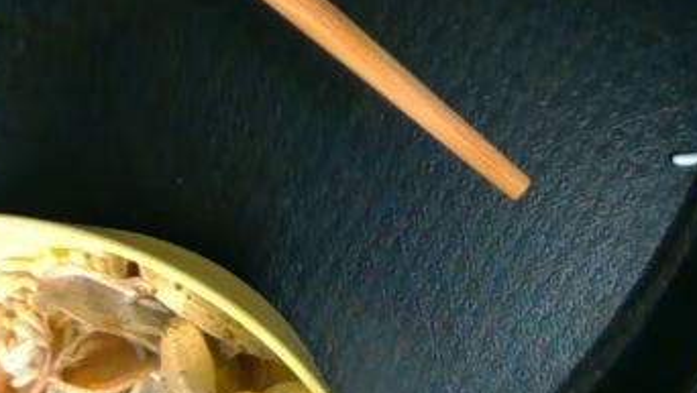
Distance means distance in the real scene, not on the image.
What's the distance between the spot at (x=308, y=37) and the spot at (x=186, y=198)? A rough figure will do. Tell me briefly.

I get 4 cm.

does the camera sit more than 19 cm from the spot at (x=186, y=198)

No

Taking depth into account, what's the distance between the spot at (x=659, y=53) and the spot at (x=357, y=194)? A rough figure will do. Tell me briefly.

Close to 7 cm.

